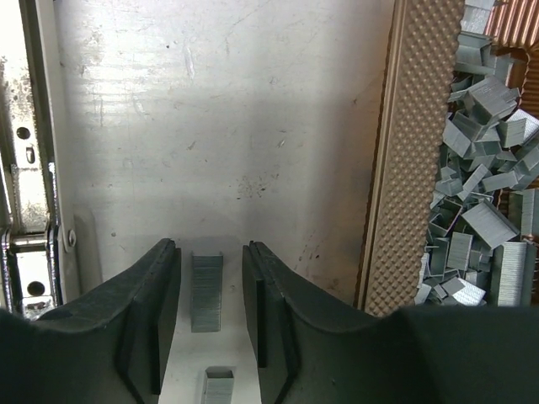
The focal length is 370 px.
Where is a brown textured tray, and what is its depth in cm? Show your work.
Location: (402, 168)
Endpoints: (376, 150), (437, 161)
Size in pixels = √((437 − 376)² + (161 − 150)²) = 62 px
True size ≈ 1.9 cm
Distance = focal length × true size / size in pixels = 370 × 1.9 / 62 = 11.3 cm
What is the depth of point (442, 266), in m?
0.158
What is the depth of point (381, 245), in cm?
11.2
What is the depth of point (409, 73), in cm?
10.2
